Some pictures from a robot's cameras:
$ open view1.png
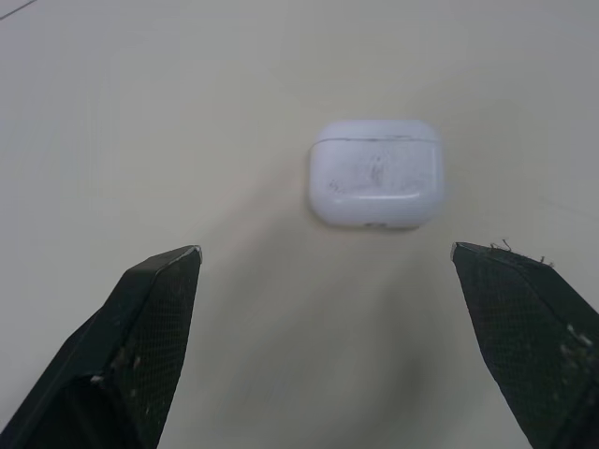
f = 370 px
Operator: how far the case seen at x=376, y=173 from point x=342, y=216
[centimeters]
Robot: 1.9 centimetres
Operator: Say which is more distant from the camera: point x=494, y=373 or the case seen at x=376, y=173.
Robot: The case seen at x=376, y=173
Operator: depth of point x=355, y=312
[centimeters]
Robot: 12.9 centimetres
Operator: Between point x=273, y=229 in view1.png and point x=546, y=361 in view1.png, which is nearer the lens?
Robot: Point x=546, y=361 in view1.png
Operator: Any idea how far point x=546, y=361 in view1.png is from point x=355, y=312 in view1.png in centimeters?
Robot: 6.9 centimetres
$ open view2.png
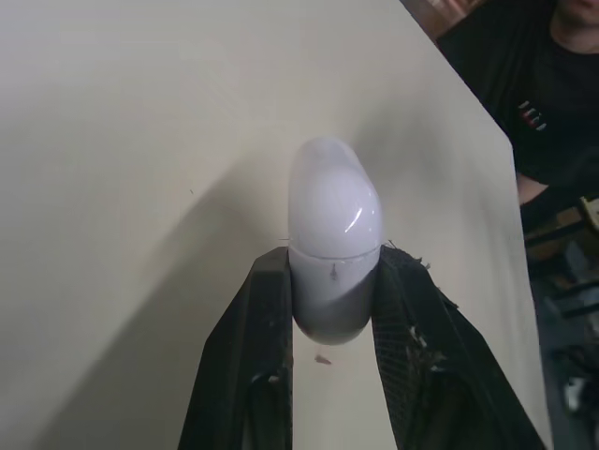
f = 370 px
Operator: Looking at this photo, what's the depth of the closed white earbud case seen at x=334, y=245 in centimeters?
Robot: 7.2 centimetres
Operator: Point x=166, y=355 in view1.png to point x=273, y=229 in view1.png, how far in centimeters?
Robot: 7.7 centimetres
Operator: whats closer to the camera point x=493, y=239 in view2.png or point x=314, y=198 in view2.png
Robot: Point x=314, y=198 in view2.png
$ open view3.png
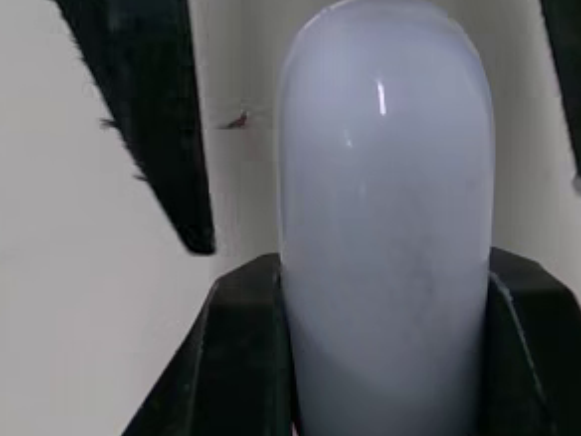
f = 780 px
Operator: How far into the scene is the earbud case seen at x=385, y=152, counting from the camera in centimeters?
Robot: 7.1 centimetres
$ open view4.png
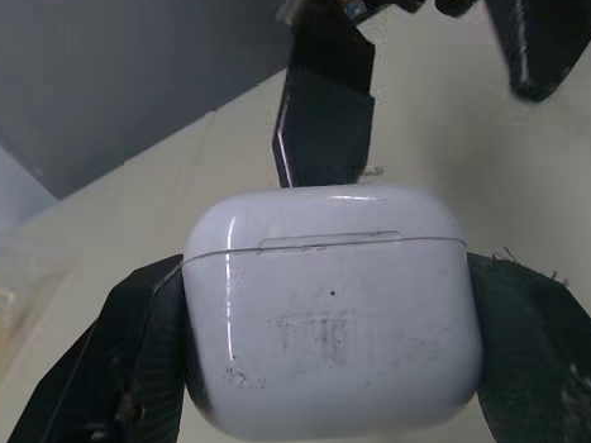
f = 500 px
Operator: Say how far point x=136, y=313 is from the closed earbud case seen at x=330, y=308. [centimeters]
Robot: 3.0 centimetres
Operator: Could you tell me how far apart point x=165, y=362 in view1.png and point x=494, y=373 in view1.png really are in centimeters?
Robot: 7.2 centimetres
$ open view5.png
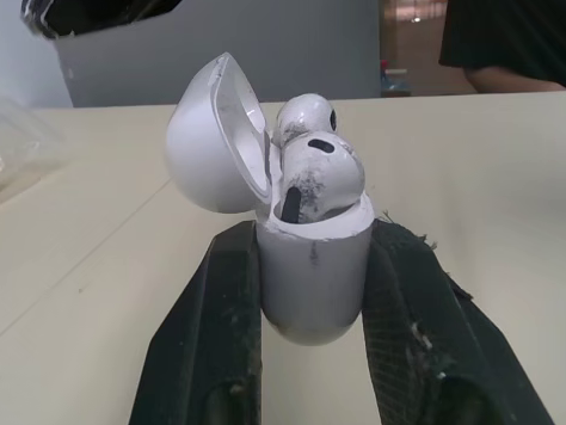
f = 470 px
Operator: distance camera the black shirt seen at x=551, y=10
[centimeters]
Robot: 82.6 centimetres
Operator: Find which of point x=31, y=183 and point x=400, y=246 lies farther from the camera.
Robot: Point x=31, y=183
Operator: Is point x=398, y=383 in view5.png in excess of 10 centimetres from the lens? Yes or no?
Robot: No
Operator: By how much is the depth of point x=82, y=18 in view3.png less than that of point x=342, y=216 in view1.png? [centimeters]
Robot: 5.1 centimetres
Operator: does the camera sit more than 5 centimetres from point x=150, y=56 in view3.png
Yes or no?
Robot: Yes
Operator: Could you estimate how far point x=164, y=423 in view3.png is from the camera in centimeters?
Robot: 6.7 centimetres
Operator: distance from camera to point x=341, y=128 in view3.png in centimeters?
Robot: 7.2 centimetres
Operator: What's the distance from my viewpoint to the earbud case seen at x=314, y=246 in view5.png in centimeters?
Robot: 7.4 centimetres
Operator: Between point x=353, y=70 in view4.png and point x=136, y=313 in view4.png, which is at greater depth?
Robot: Point x=353, y=70 in view4.png
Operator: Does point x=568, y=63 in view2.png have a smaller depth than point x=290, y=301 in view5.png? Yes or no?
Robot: No
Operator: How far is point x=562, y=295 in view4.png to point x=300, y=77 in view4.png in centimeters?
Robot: 9.7 centimetres
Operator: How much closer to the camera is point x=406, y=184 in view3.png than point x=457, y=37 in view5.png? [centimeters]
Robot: 81.1 centimetres
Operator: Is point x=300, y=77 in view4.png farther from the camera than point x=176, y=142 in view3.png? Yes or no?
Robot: Yes
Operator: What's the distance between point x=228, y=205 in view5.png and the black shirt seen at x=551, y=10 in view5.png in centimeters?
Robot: 96.3 centimetres
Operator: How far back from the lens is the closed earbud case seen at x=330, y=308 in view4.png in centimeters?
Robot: 8.1 centimetres
